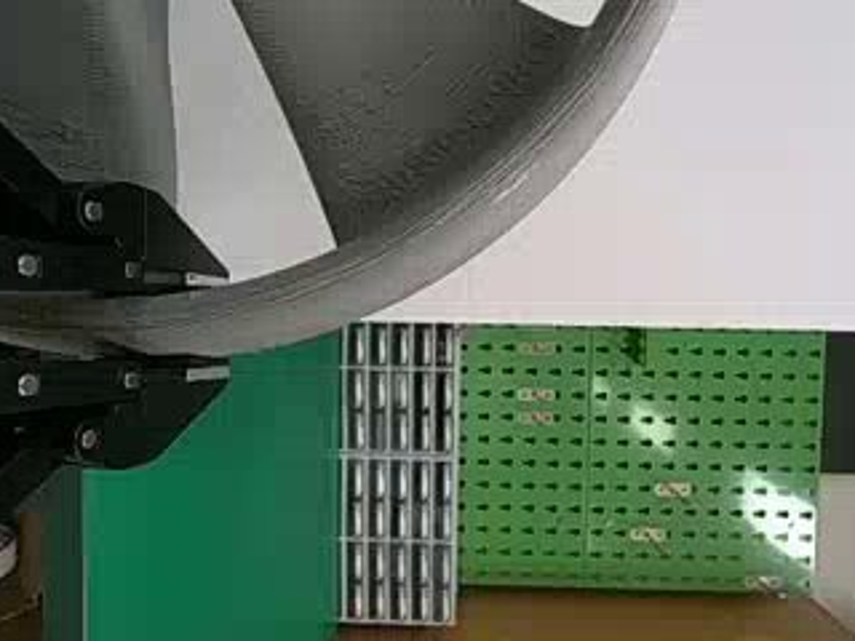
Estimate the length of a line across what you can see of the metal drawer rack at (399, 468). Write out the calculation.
True span ≈ 21.7 cm
Opposite edges: (340, 473), (455, 475)
Span in the image = √((455 - 340)² + (475 - 473)²) = 115 px
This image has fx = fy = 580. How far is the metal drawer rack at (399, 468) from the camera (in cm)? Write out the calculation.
Distance = focal length × true span / span in the image = 580 × 21.7 / 115 = 109.4 cm
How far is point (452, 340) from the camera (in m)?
1.09
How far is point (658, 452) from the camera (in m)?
1.23
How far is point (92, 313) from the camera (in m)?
0.12
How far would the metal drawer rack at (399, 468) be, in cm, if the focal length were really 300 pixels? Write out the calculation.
Distance = focal length × true span / span in the image = 300 × 21.7 / 115 = 56.6 cm
